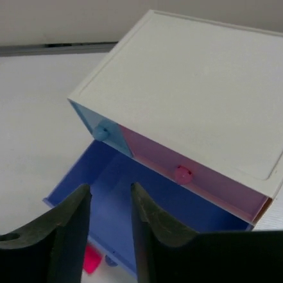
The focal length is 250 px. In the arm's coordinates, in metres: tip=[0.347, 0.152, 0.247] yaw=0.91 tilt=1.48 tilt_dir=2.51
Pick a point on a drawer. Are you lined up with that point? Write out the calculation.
Drawer: at (124, 192)
Going straight down, the gripper lands at: (164, 264)
Gap right in the picture ≈ -0.049 m
Gap up in the picture ≈ 0.106 m
Picture right, in the arm's axes = (cos(yaw), sin(yaw)) = (cos(0.91), sin(0.91)) = (0.614, 0.790)
Picture up, in the arm's axes = (-sin(yaw), cos(yaw)) = (-0.790, 0.614)
Move = gap right · picture right + gap up · picture up = -0.049 · (0.614, 0.790) + 0.106 · (-0.790, 0.614) = (-0.114, 0.026) m
New position = tip + move = (0.347, 0.152) + (-0.114, 0.026) = (0.233, 0.178) m
Length of the move = √((-0.114)² + 0.026²) = 0.117 m
Lined up (within 0.02 m)? 0.117 ≥ 0.02, so no
